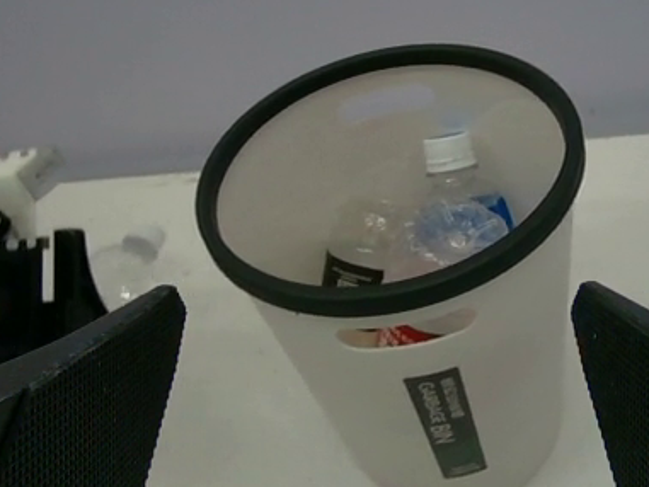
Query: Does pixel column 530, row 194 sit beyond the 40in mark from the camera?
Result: no
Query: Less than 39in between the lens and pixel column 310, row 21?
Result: yes
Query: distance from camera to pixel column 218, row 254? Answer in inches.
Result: 12.3in
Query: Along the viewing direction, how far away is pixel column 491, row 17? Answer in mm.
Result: 619mm
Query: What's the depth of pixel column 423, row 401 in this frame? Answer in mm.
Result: 331mm
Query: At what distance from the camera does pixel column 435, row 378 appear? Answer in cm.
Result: 31.6cm
